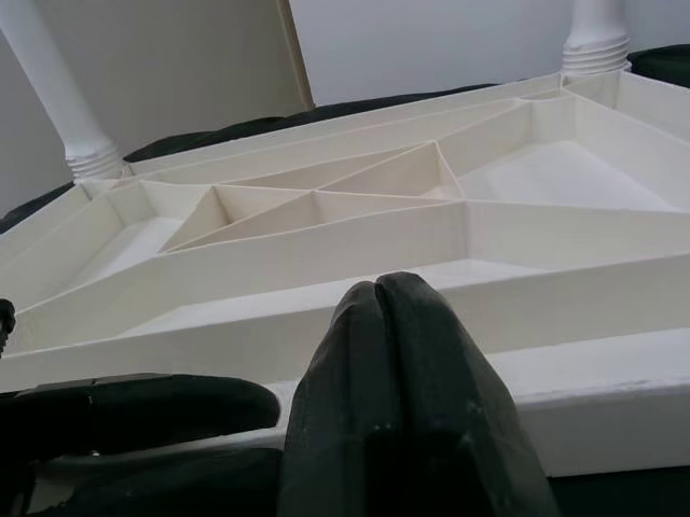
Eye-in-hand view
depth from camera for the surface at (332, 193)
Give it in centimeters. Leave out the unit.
21.5

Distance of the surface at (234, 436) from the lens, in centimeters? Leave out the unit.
11.4

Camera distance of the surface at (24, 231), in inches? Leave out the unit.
10.1

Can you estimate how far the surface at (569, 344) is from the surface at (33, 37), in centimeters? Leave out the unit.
51.5

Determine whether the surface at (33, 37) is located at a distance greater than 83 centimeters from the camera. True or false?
false

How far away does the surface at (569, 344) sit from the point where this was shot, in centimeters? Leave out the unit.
12.2

